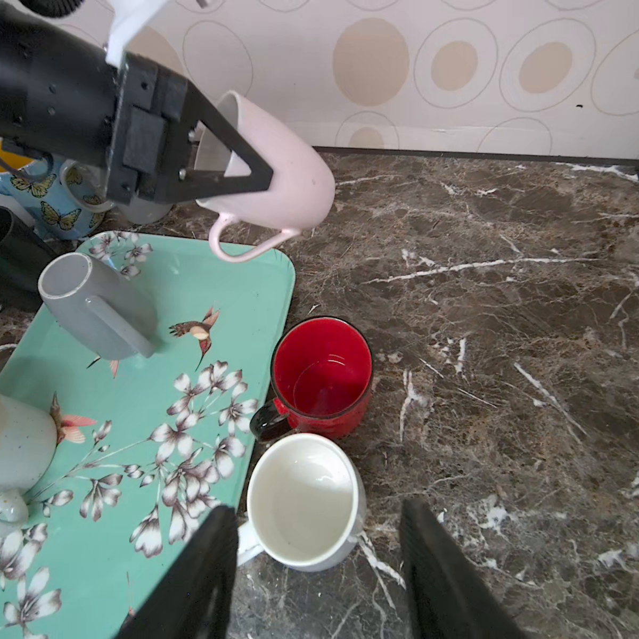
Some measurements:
The left-right offset of the grey mug at (97, 304) with respect to the end effector is eight inches left.
Straight-line range from the fingertips to the tray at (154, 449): thirteen inches.
The along-axis distance from the fingertips to the pink mug at (289, 207) works out to nine inches.
Moving straight along its axis, the tool tip reaches the level of the white mug at (306, 493) after five inches.
In the gripper's forward direction, the gap from the tips to the grey mug at (97, 304) measures ten inches.
